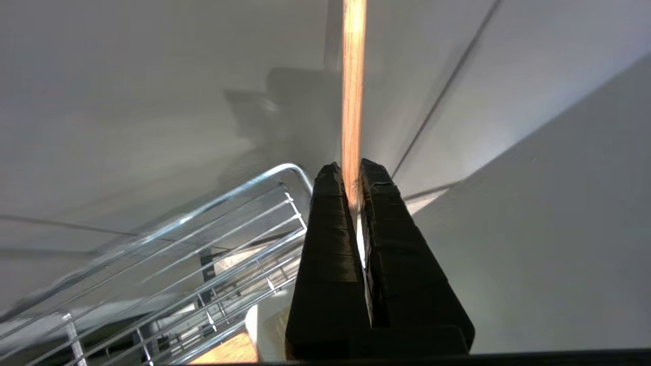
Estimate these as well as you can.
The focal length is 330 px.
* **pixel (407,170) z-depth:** 42.3 cm
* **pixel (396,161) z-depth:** 37.3 cm
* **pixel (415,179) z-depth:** 49.2 cm
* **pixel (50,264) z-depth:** 31.6 cm
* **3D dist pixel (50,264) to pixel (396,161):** 36.4 cm
